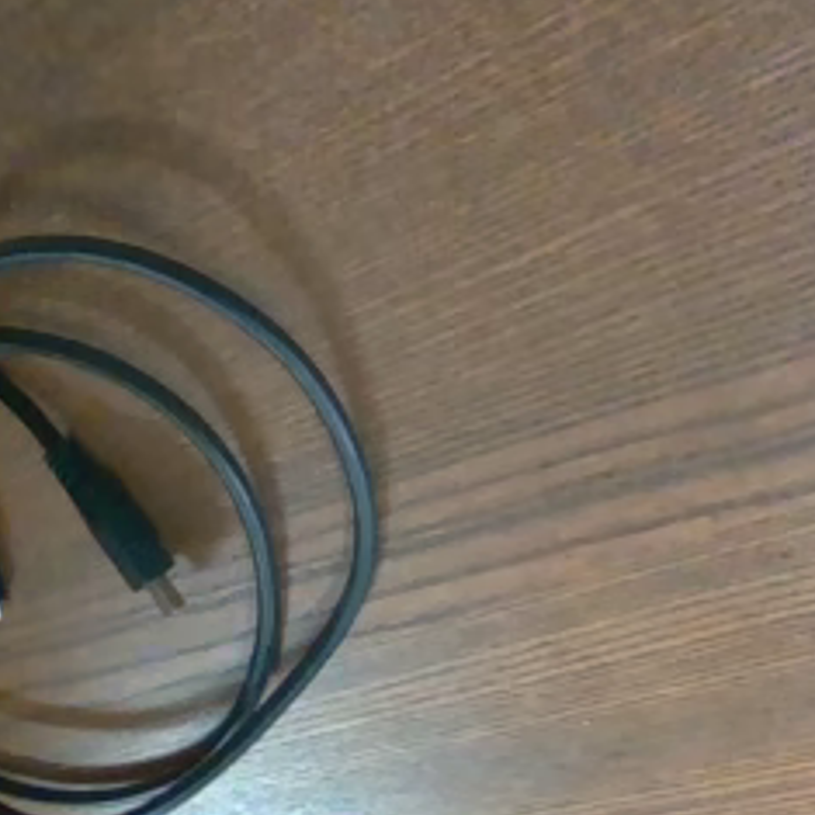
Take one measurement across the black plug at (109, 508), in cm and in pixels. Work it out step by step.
Physical size: about 5.4 cm
Edge pixels: (63, 439), (176, 609)
Size in pixels = sqrt((176 - 63)^2 + (609 - 439)^2) = 204 px
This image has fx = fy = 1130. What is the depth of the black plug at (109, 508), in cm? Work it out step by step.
Distance = focal length * physical size / size in pixels = 1130 * 5.4 / 204 = 29.9 cm
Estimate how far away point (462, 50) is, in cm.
22.0
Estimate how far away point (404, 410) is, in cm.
25.8
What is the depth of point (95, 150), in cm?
25.6
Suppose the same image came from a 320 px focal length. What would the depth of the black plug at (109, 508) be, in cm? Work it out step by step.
Distance = focal length * physical size / size in pixels = 320 * 5.4 / 204 = 8.5 cm
